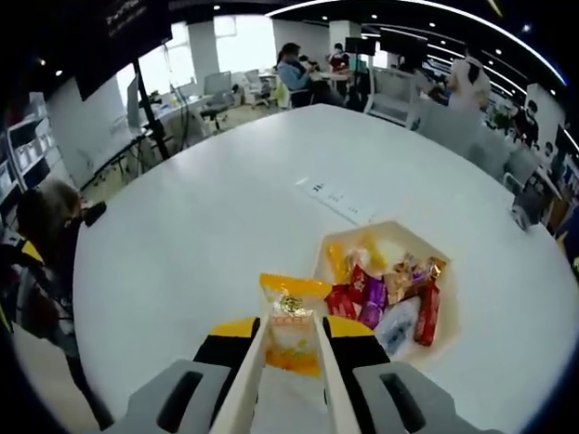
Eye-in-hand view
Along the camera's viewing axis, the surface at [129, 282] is 24 cm out.
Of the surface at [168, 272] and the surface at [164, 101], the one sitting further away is the surface at [164, 101].
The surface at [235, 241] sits 30 cm from the camera.
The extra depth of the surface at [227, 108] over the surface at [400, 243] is 196 cm.
